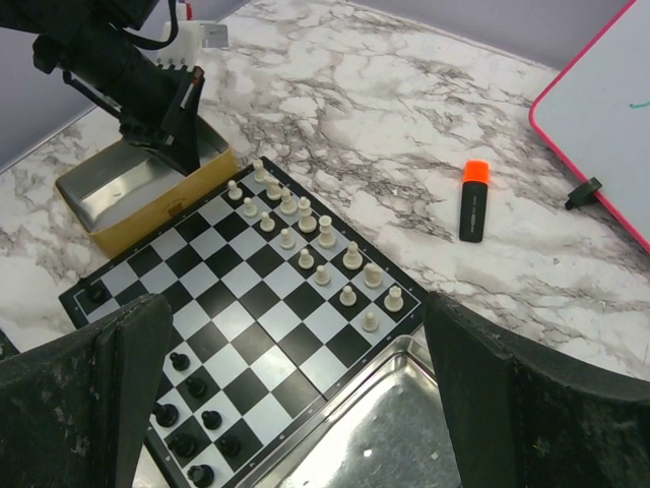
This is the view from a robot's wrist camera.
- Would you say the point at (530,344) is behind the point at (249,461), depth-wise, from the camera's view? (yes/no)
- No
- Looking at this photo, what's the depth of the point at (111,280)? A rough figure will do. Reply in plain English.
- Estimated at 463 millimeters.
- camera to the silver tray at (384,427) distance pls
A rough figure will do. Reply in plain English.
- I'd estimate 377 millimeters.
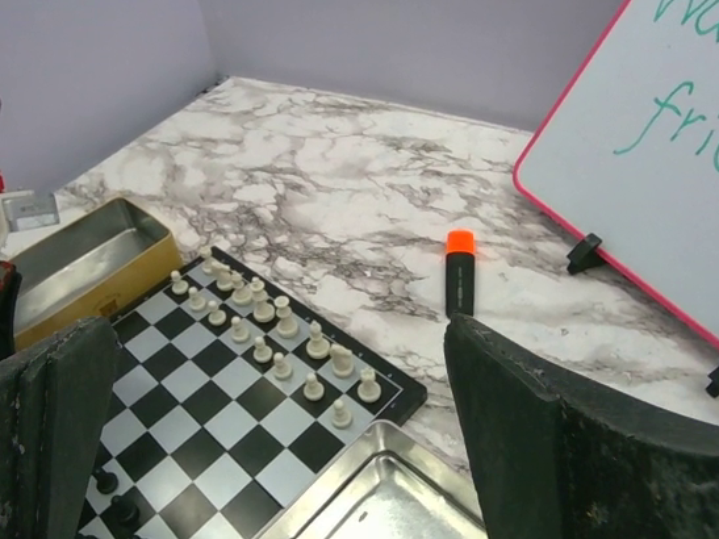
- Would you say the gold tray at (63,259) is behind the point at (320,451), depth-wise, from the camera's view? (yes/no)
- Yes
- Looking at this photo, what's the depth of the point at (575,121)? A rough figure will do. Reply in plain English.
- Estimated at 575 millimeters.
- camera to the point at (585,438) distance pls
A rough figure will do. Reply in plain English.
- I'd estimate 80 millimeters.
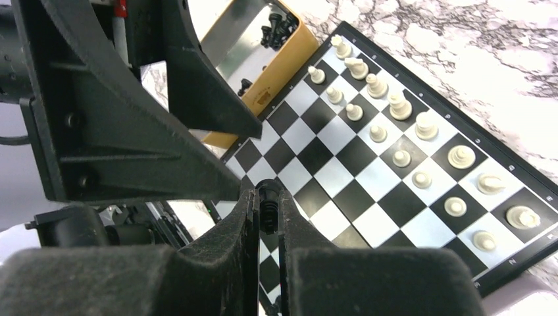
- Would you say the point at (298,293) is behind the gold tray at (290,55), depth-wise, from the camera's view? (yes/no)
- No
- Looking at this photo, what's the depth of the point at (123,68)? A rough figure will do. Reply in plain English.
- Estimated at 120 millimeters.
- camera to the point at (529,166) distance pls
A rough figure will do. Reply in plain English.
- I'd estimate 221 millimeters.
